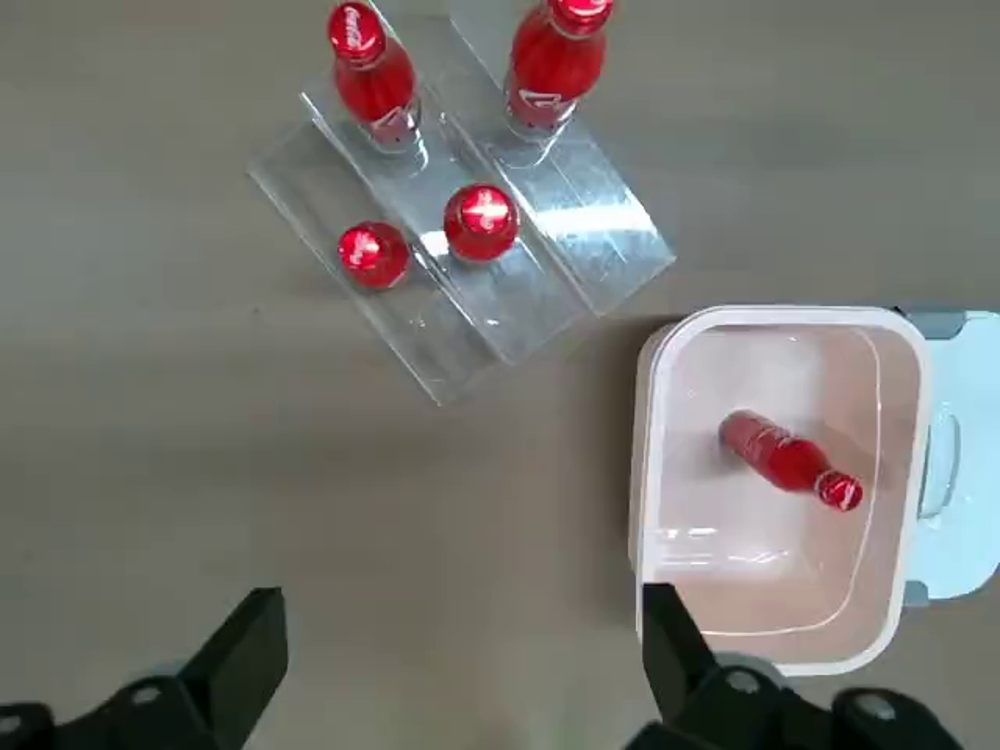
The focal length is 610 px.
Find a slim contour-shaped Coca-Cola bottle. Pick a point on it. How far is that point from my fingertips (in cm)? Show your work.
Where the fingertips would meet: pixel (468, 589), depth ≈ 15.6 cm
Slim contour-shaped Coca-Cola bottle: pixel (557, 55), depth ≈ 30.5 cm
Forward = object depth − fingertip depth = 30.5 − 15.6 = 14.9 cm
Right of the fingertips ≈ 3.6 cm
Down from the fingertips ≈ -21.8 cm
Total distance = √(forward² + right² + down²) = √(14.9² + 3.6² + (-21.8)²) = 26.6 cm
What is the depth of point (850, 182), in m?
0.605
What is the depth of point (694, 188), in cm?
59.9
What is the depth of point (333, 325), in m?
0.606
